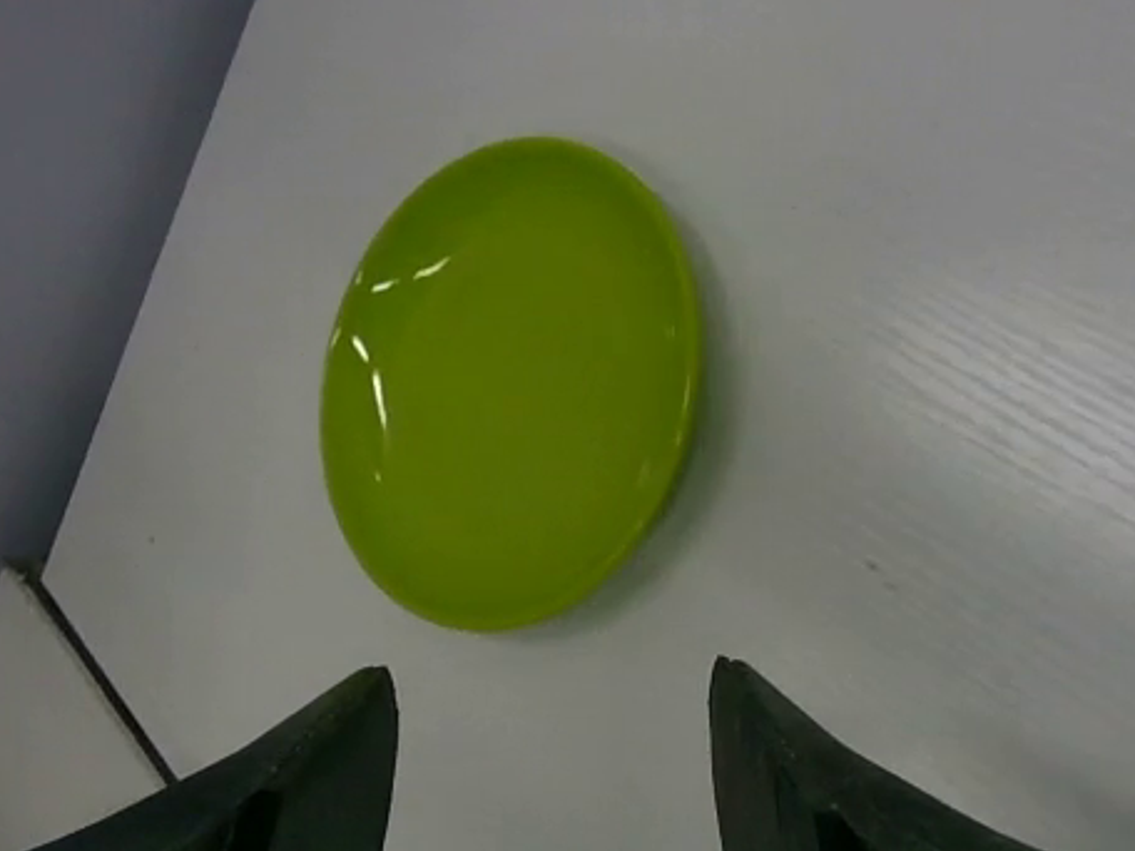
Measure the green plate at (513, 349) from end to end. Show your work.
Real size: about 15.3 cm
Edge pixels: (480, 627), (541, 138)
Apparent size = sqrt((541 - 480)^2 + (627 - 138)^2) = 493 px
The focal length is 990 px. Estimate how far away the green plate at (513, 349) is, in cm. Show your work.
Distance from the camera = focal length * real size / apparent size = 990 * 15.3 / 493 = 30.7 cm
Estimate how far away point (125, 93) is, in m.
0.421
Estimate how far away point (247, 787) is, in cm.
9.7
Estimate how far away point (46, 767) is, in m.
0.473
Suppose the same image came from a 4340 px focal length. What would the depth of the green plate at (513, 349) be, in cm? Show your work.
Distance from the camera = focal length * real size / apparent size = 4340 * 15.3 / 493 = 134.7 cm
